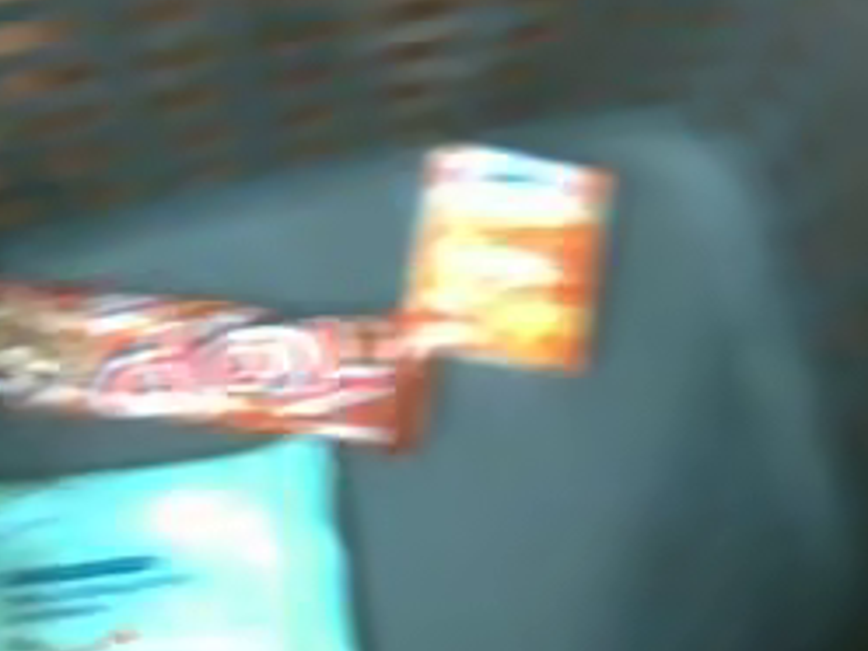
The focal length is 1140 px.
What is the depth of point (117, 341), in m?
0.396
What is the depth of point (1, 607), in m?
0.378
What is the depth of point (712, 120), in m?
0.434
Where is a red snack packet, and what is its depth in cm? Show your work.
Pixel: (12, 344)
Endpoints: (145, 419), (153, 297)
Apparent size = √((153 - 145)² + (419 - 297)²) = 122 px
Real size ≈ 4.4 cm
Distance from the camera = focal length × real size / apparent size = 1140 × 4.4 / 122 = 41.1 cm
